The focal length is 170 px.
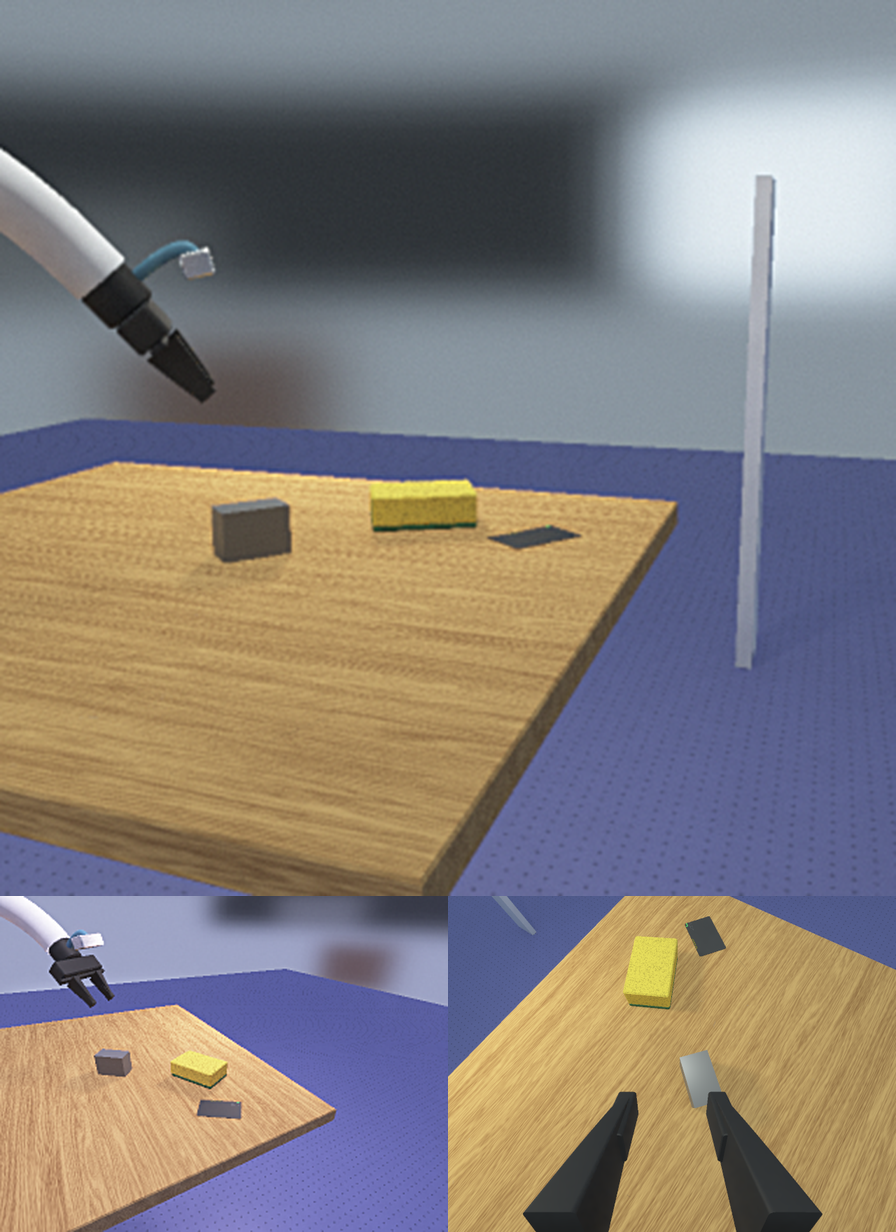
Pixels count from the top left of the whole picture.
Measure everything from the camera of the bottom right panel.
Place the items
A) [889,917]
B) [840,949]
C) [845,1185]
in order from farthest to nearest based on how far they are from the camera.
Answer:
[889,917] > [840,949] > [845,1185]

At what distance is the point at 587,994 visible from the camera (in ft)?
1.039

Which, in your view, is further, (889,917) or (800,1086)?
(889,917)

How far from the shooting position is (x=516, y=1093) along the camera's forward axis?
0.914 ft

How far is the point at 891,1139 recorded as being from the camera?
0.239 m

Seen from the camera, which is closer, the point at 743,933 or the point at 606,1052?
the point at 606,1052

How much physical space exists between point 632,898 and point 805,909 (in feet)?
5.185

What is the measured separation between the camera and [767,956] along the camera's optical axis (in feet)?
1.043

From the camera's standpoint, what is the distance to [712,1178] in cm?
23.8

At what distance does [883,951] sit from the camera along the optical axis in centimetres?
113.5

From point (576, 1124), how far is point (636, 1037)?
164mm

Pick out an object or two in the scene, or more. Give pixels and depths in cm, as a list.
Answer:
- sponge (651,972): 27.6 cm
- card (705,936): 33.4 cm
- block (699,1077): 22.1 cm

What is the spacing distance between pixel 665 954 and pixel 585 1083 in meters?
0.249

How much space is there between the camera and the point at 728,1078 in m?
0.269

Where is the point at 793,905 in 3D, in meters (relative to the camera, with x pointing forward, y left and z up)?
(1.261, -0.893, 1.166)

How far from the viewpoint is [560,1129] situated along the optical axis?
26.2cm

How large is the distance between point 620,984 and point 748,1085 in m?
0.285

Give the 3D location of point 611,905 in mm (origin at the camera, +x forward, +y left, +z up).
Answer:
(1342, 474, 1235)
